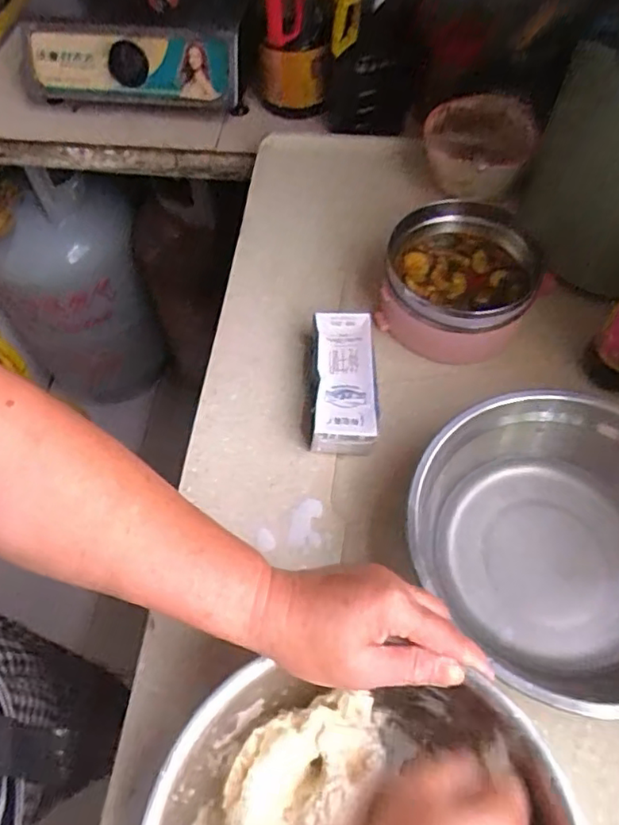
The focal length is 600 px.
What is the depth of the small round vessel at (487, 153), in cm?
64.1
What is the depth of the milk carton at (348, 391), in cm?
54.3
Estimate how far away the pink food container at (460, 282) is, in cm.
58.2
